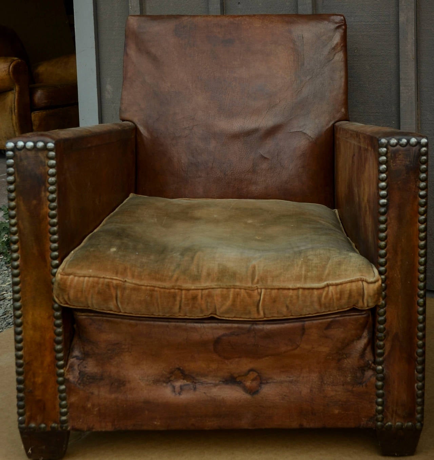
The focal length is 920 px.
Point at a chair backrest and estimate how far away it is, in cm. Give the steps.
Pixel: (236, 104)
Endpoints: (122, 101), (347, 107)
Size in the image = sqrt((347 - 122)^2 + (107 - 101)^2) = 225 px
True size ≈ 53.8 cm
Depth = focal length * true size / size in the image = 920 * 53.8 / 225 = 220.0 cm
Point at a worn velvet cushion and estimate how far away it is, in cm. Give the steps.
Pixel: (217, 261)
Endpoints: (63, 261), (376, 270)
Size in the image = sqrt((376 - 63)^2 + (270 - 261)^2) = 313 px
True size ≈ 55.0 cm
Depth = focal length * true size / size in the image = 920 * 55.0 / 313 = 161.7 cm
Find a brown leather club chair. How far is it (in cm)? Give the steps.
Pixel: (222, 246)
Endpoints: (19, 427), (360, 124)
Size in the image = sqrt((360 - 19)^2 + (427 - 124)^2) = 456 px
True size ≈ 82.0 cm
Depth = focal length * true size / size in the image = 920 * 82.0 / 456 = 165.4 cm
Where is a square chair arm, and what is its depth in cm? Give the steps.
Pixel: (392, 250)
Endpoints: (374, 126), (408, 427)
Size in the image = sqrt((408 - 374)^2 + (427 - 126)^2) = 303 px
True size ≈ 53.8 cm
Depth = focal length * true size / size in the image = 920 * 53.8 / 303 = 163.4 cm
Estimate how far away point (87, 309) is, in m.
1.646
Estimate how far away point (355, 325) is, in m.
1.628
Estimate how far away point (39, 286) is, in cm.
163.2
